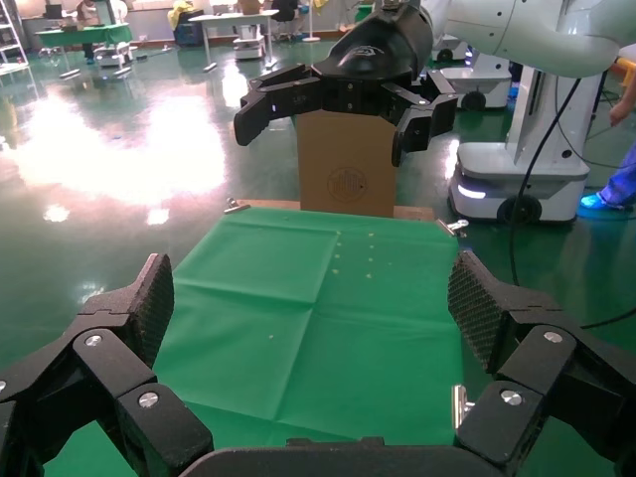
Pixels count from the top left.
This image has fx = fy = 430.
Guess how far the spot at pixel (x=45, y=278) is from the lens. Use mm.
Estimated at 2111 mm.
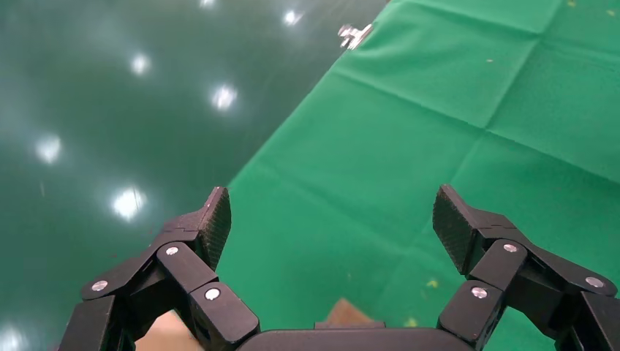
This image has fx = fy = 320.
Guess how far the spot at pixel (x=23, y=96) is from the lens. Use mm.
Estimated at 707 mm.
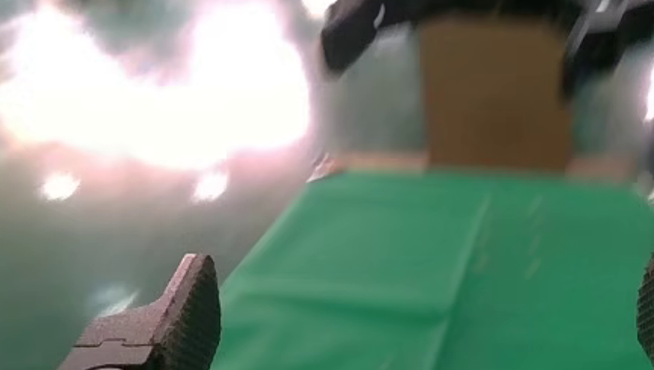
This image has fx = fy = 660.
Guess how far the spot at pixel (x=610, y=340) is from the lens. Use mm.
Estimated at 673 mm.
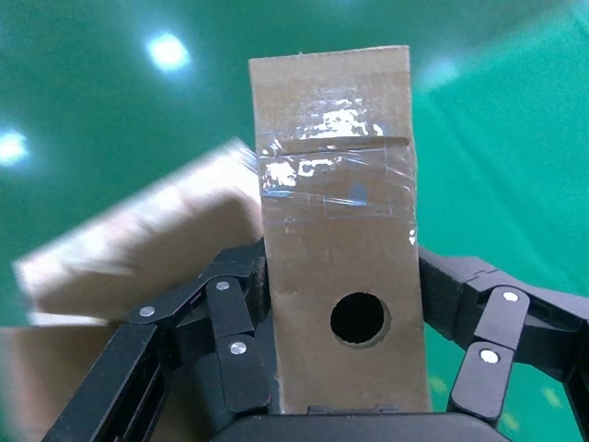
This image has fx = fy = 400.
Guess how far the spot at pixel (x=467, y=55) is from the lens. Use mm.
Estimated at 569 mm.
